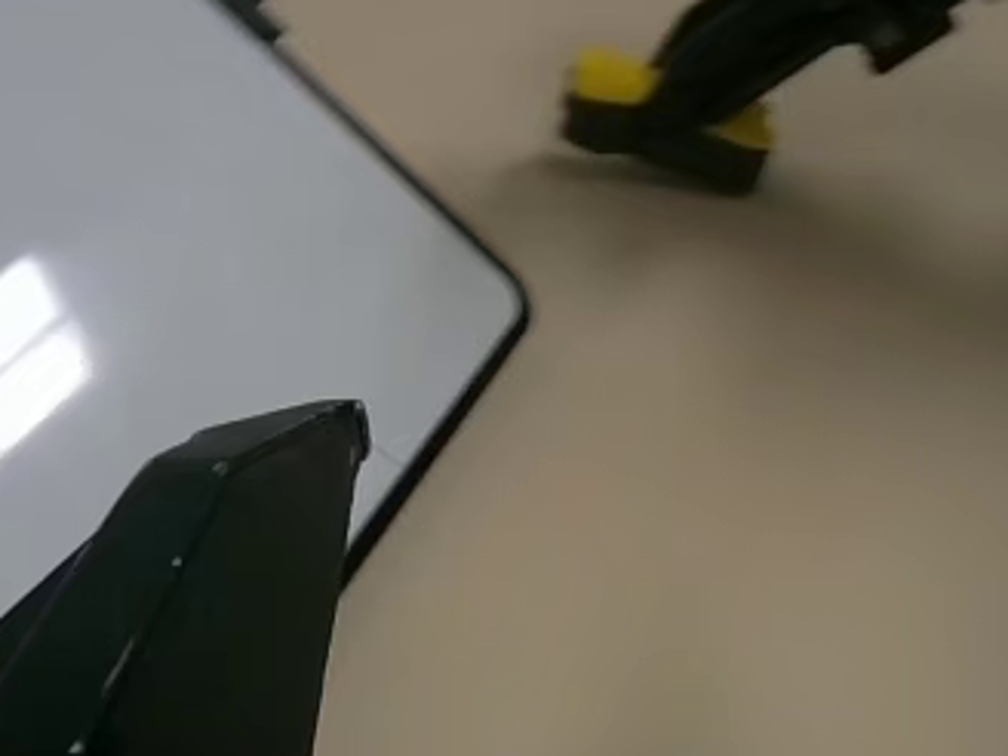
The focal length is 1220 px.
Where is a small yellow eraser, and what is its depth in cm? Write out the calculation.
Position in the image: (603, 75)
Edge pixels: (573, 73), (656, 82)
Apparent size = sqrt((656 - 573)^2 + (82 - 73)^2) = 83 px
Real size ≈ 2.6 cm
Depth = focal length * real size / apparent size = 1220 * 2.6 / 83 = 38.2 cm
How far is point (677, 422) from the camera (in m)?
0.301
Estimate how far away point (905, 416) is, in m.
0.306
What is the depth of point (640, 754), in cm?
22.4
